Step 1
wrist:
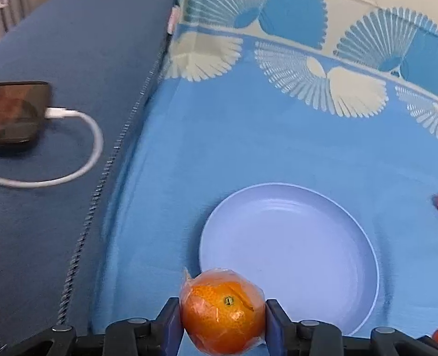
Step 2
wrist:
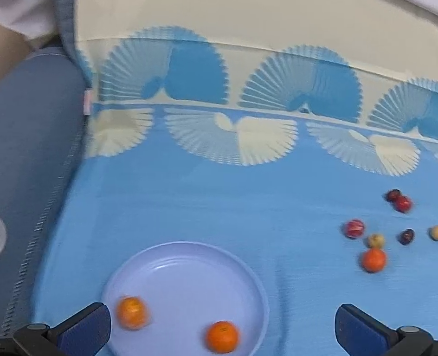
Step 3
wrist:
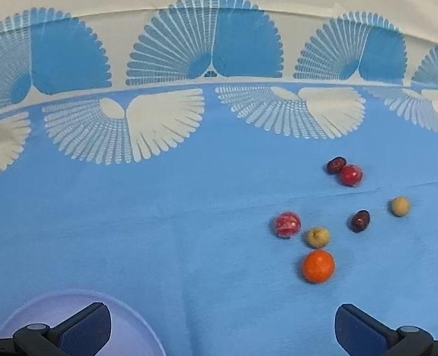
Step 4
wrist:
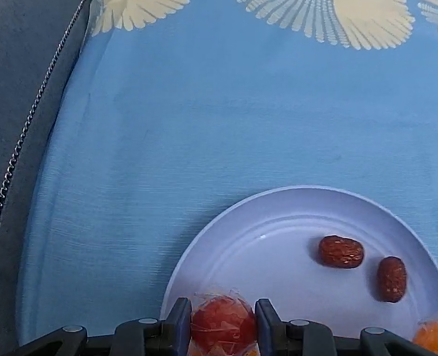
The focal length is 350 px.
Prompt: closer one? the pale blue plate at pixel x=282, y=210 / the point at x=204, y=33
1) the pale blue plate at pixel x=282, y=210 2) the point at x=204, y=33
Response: 1)

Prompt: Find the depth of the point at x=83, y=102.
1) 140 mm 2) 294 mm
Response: 2)

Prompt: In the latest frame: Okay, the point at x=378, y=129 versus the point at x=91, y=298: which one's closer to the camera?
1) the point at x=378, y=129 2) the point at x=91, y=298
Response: 2)

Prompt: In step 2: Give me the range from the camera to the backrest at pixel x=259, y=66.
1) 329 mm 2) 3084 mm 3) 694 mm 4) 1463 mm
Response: 3)

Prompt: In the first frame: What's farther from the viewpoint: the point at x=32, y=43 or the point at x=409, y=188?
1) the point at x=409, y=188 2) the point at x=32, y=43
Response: 1)

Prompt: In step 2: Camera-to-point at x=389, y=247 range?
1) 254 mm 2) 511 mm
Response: 2)

